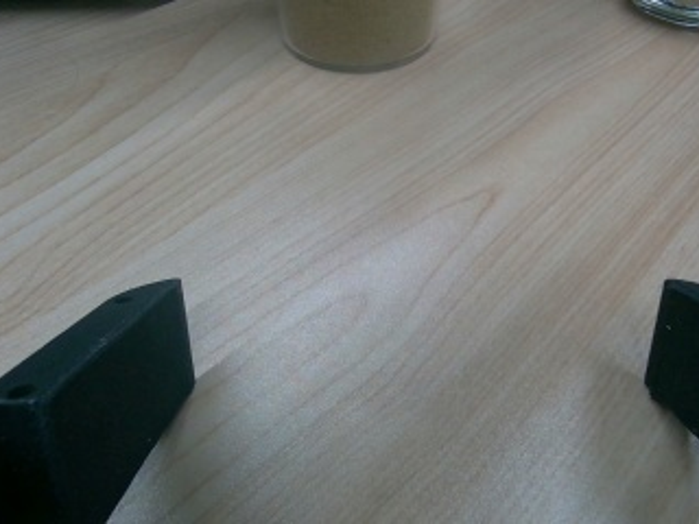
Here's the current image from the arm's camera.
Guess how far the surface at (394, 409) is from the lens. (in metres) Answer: 0.099 meters
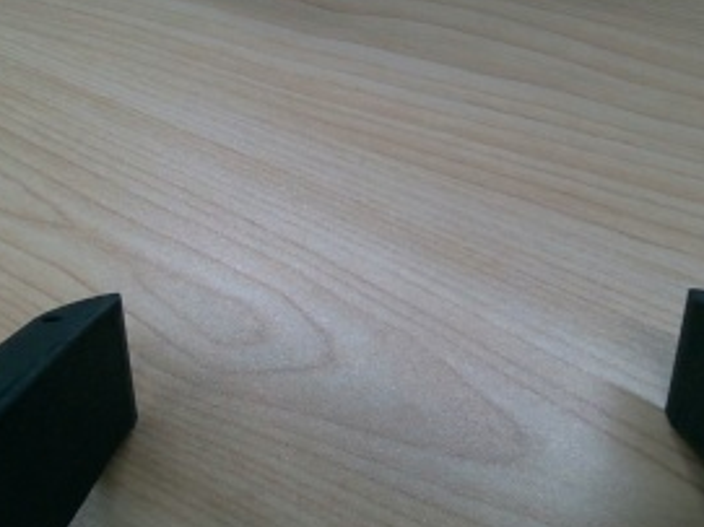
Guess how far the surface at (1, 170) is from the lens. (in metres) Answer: 0.167 meters
